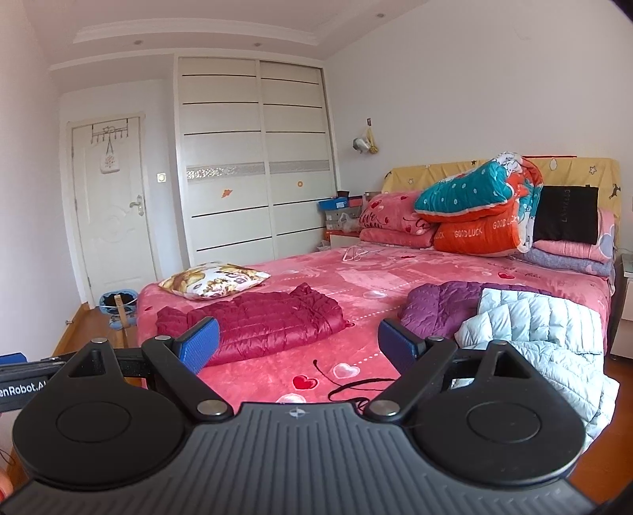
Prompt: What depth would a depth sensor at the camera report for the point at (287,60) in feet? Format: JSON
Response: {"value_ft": 8.1}

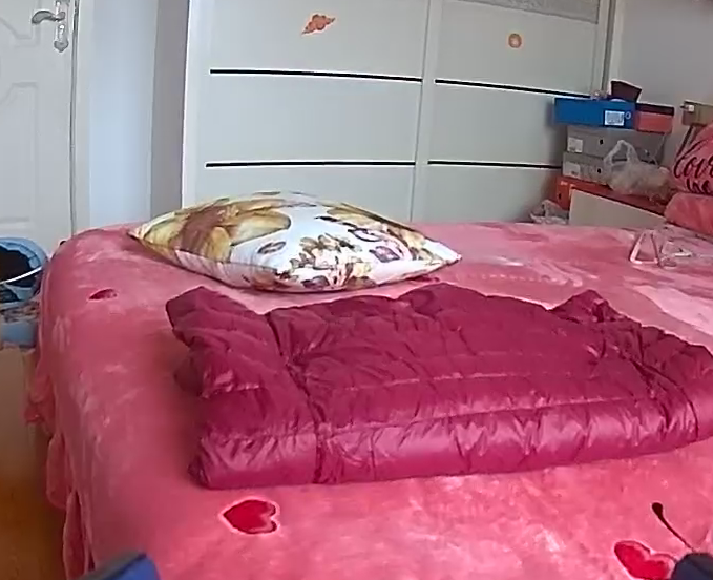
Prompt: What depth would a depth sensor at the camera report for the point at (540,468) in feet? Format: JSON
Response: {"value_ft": 2.0}

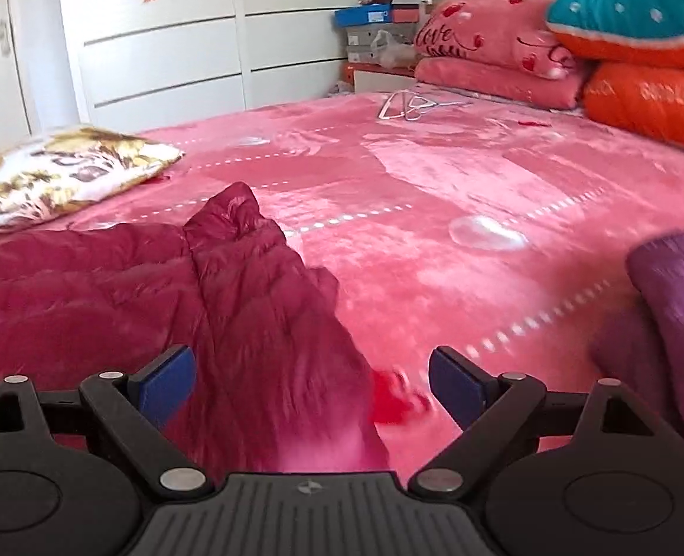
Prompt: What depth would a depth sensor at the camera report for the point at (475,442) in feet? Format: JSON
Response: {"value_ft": 0.2}

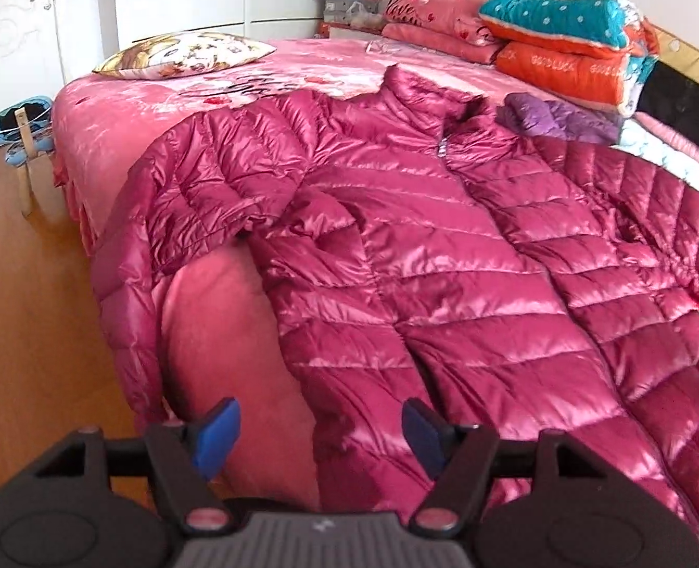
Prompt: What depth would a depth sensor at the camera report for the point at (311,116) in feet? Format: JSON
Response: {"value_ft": 1.3}

